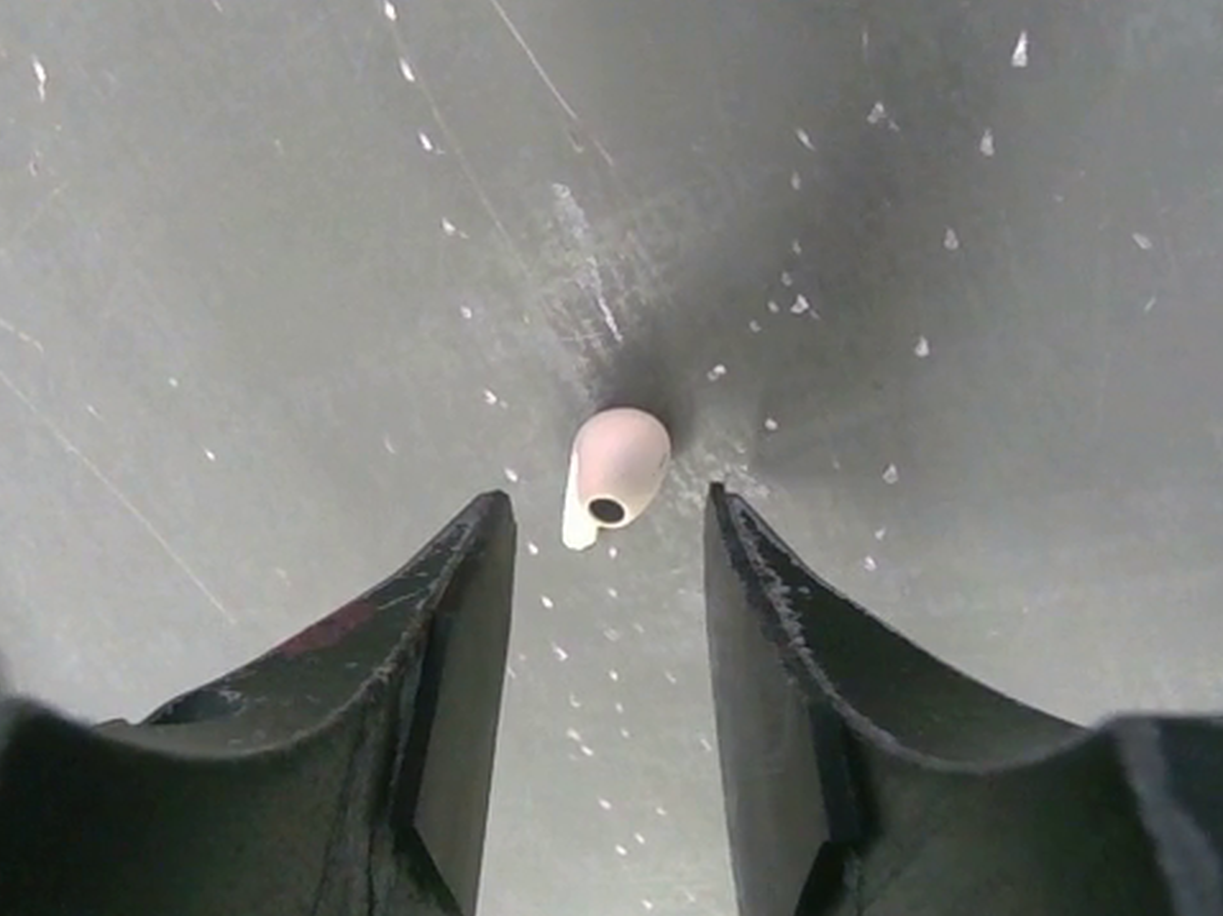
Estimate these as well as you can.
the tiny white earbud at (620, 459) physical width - 1.4 centimeters
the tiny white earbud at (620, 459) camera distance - 15.4 centimeters
